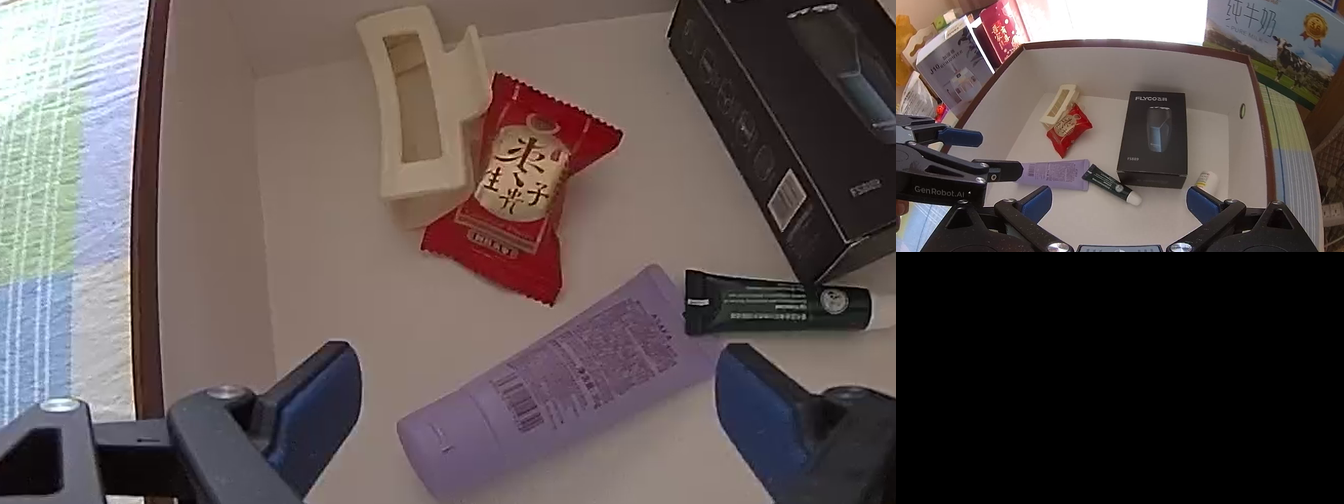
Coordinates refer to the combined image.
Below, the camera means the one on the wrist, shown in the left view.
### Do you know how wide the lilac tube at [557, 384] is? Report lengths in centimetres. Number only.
3.5

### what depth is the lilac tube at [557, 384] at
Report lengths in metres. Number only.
0.230

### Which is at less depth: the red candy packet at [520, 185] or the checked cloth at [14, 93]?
red candy packet

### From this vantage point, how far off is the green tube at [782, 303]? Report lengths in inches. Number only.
10.2

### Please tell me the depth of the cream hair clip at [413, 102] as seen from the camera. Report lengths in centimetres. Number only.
27.8

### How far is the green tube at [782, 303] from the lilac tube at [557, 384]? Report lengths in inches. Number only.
3.5

